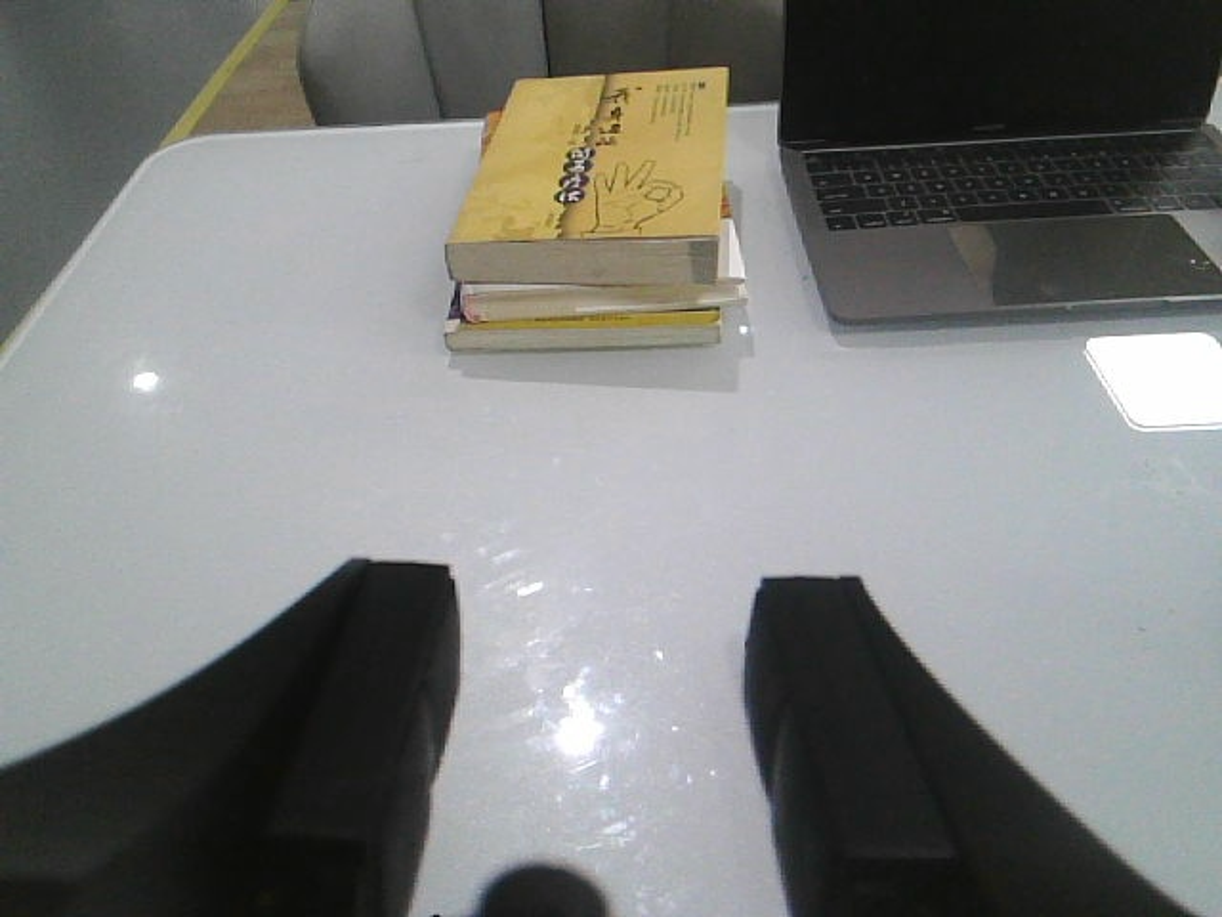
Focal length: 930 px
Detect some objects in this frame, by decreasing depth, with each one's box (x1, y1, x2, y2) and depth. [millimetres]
- gray chair: [300, 0, 783, 124]; 870 mm
- gray laptop: [779, 0, 1222, 323]; 640 mm
- yellow book: [445, 67, 727, 285]; 528 mm
- yellow book: [445, 294, 722, 352]; 508 mm

